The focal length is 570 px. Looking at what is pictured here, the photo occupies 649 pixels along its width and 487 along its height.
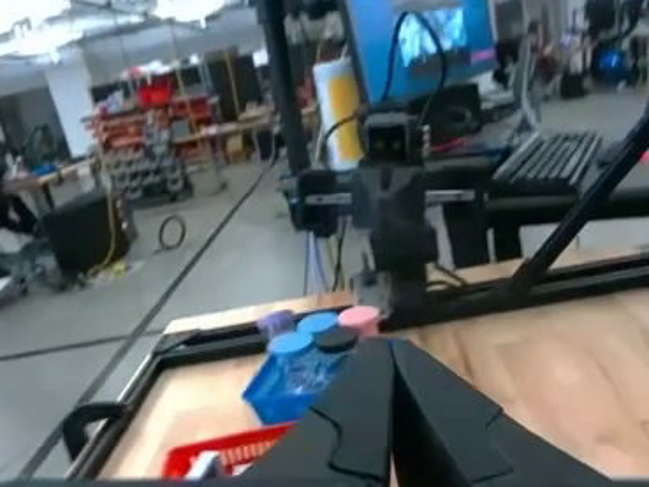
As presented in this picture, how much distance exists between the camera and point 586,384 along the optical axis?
589 mm

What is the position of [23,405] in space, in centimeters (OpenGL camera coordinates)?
(-129.7, -69.8, -244.4)

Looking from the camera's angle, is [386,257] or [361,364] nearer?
[361,364]

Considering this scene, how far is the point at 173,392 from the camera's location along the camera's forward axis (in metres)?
0.772

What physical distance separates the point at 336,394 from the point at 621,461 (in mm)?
498

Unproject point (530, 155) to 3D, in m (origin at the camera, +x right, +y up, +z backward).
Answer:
(0.420, 0.179, -1.159)

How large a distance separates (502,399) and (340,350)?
0.180 metres

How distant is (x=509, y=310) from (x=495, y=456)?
2.485 ft

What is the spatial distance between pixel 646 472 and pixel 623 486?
20.47 inches

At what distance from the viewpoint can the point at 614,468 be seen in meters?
0.467

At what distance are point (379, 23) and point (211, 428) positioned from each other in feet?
2.332

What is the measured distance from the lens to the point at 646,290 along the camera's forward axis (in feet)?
2.466

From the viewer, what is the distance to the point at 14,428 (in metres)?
2.263

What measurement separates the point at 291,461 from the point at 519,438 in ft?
0.089

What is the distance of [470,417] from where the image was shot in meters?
0.071

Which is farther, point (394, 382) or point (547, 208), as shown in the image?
point (547, 208)

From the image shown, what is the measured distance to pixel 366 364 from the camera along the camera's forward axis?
9.1cm

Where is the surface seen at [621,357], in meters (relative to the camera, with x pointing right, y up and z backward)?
(0.331, -0.127, -0.620)

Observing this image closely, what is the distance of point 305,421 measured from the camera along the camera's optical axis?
71 millimetres

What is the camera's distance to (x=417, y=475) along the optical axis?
0.261 ft
